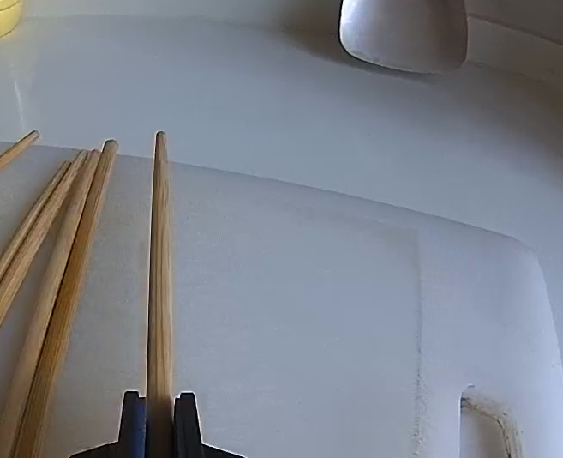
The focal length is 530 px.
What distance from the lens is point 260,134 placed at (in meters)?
0.283

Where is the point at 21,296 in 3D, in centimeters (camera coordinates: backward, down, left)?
(-16.7, 2.3, 9.0)

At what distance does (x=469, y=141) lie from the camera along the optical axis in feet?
1.019

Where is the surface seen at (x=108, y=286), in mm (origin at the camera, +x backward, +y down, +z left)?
(-175, 20, 60)

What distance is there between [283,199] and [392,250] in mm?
51

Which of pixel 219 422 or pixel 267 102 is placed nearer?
pixel 219 422

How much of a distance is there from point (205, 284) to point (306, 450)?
70mm

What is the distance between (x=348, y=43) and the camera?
0.368 meters

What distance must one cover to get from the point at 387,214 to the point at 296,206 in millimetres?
40

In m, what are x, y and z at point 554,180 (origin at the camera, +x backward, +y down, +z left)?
(-0.295, -0.033, -0.170)

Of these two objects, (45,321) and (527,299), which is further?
(527,299)

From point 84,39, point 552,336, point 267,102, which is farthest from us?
point 84,39

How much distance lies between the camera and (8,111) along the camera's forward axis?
0.288 metres

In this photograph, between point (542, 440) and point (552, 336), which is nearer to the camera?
point (542, 440)

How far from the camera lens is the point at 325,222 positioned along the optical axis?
217 millimetres

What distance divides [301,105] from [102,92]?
12.3cm

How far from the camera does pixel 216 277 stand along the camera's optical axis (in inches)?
7.31

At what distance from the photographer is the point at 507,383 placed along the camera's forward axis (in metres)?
0.166

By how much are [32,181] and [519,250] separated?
0.723ft

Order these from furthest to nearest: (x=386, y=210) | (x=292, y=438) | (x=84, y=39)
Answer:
(x=84, y=39) > (x=386, y=210) > (x=292, y=438)

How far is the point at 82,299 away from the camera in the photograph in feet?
0.554

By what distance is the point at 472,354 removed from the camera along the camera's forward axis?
6.86 inches

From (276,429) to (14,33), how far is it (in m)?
0.421
